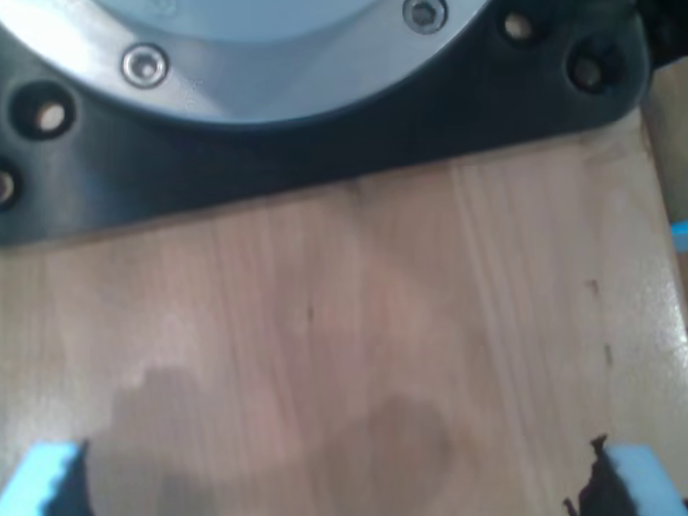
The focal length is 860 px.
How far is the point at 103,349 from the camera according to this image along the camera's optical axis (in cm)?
17.4

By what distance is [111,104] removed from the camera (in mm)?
159

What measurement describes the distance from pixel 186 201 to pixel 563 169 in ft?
0.257

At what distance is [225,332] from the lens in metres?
0.175

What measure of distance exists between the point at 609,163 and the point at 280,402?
0.278ft

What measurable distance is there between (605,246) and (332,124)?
2.55 inches

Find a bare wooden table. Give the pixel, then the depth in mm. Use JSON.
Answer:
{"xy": [370, 319], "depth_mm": 177}

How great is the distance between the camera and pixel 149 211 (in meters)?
0.171

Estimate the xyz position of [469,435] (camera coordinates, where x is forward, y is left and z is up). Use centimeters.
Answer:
(17.7, -2.6, -3.6)

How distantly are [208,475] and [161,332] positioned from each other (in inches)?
1.20

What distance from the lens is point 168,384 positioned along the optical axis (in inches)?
6.87

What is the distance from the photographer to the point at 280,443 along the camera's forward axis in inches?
6.91

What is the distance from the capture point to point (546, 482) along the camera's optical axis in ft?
0.584

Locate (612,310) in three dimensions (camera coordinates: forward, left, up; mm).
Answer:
(179, -56, -11)

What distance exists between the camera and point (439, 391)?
177 millimetres

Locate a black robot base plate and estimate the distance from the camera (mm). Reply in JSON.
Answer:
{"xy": [287, 165], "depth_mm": 157}
